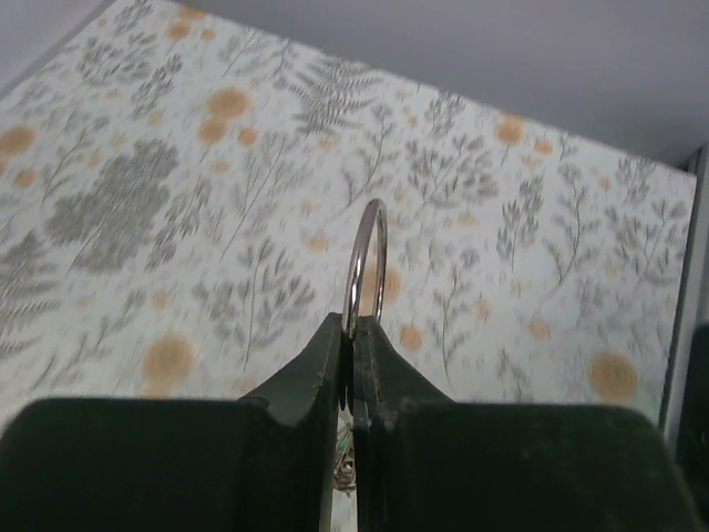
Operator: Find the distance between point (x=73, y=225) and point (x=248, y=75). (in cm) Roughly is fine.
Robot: That's roughly 24 centimetres.
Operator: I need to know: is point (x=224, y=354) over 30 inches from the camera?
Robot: no
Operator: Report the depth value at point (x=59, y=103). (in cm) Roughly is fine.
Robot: The depth is 46 centimetres.
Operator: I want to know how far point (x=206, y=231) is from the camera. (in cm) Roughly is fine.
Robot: Estimated at 40 centimetres.
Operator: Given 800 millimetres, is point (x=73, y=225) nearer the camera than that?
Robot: yes
